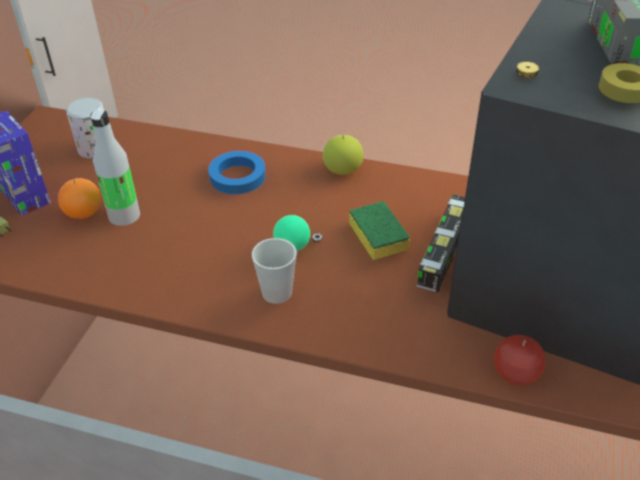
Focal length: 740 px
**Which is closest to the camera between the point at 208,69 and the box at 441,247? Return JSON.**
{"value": "box at 441,247"}

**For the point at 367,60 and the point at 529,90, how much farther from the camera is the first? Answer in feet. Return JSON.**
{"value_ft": 7.6}

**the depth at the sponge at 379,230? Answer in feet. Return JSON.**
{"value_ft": 4.4}

